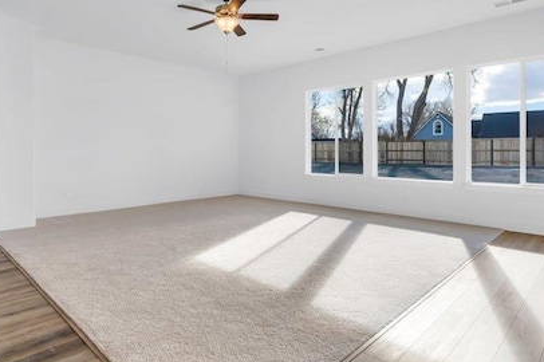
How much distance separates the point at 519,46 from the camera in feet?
15.1

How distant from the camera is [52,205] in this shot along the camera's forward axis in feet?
18.5

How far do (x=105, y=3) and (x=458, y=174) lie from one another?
5.40 m

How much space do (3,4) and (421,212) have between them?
21.5 ft

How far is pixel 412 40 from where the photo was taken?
5537mm

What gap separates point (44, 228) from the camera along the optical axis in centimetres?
489

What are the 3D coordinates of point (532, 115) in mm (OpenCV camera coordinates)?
(3494, -898, 4759)

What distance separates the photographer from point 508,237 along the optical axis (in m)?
4.53

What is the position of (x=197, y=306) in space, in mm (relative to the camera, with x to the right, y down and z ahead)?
(-543, 889, 2618)

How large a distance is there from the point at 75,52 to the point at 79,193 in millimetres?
2404

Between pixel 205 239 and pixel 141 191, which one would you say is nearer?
pixel 205 239

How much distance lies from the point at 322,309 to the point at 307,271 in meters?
0.74

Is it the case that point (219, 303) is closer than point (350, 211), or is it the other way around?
point (219, 303)

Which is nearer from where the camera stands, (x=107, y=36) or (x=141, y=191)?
(x=107, y=36)

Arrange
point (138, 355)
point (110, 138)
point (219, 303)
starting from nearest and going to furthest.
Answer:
1. point (138, 355)
2. point (219, 303)
3. point (110, 138)

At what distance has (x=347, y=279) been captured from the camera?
3.15 m

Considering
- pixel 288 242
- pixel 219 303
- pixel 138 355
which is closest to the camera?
pixel 138 355

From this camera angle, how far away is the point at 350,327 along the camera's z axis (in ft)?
7.75

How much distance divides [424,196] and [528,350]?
3.73 metres

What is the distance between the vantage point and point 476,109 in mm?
5214

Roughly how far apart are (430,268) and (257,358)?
2.11 meters

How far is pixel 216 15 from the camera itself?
12.4 feet

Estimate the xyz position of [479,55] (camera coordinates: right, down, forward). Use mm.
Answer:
(2947, -1807, 4935)
